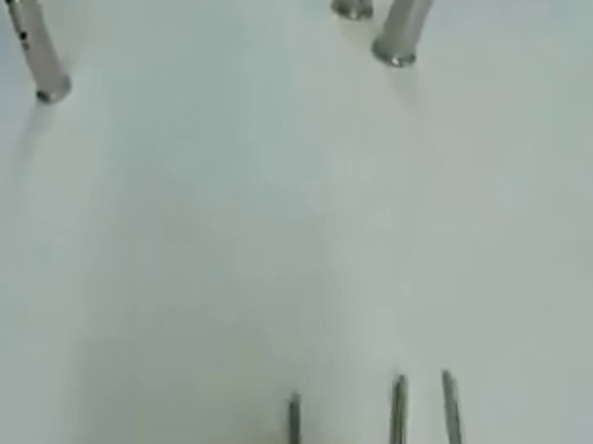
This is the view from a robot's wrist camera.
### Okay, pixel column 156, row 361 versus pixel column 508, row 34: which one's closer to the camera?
Pixel column 156, row 361.

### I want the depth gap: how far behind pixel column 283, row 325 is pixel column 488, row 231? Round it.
3 cm.

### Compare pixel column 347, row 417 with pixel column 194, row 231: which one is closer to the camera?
Pixel column 347, row 417.

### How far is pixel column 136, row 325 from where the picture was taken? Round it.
13 cm.

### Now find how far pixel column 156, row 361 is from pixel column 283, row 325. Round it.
4 cm.

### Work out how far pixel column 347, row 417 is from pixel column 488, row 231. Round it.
10 cm.

